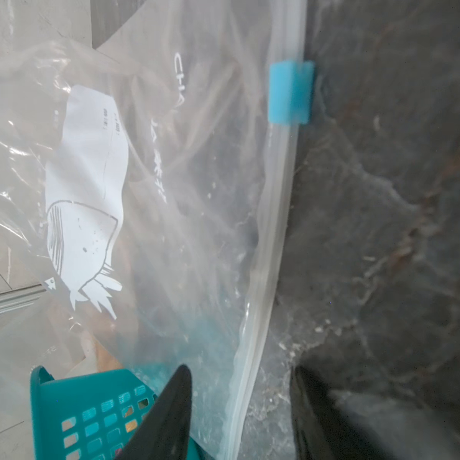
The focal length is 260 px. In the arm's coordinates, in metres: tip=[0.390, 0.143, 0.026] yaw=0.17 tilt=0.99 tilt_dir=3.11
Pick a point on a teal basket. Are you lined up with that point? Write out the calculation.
Teal basket: at (87, 411)
Going straight down, the gripper lands at: (275, 361)
Gap right in the picture: about -0.136 m
Gap up in the picture: about -0.113 m
Picture right, in the arm's axes = (cos(yaw), sin(yaw)) = (cos(0.17), sin(0.17)) = (0.986, 0.169)
Picture up, in the arm's axes = (-sin(yaw), cos(yaw)) = (-0.169, 0.986)
Move = gap right * picture right + gap up * picture up = -0.136 * (0.986, 0.169) + (-0.113) * (-0.169, 0.986) = (-0.115, -0.134) m
Target = tip + move = (0.390, 0.143) + (-0.115, -0.134) = (0.275, 0.009) m
Length of the move = sqrt((-0.115)^2 + (-0.134)^2) = 0.177 m
Lined up (within 0.02 m)? 0.177 >= 0.02, so no
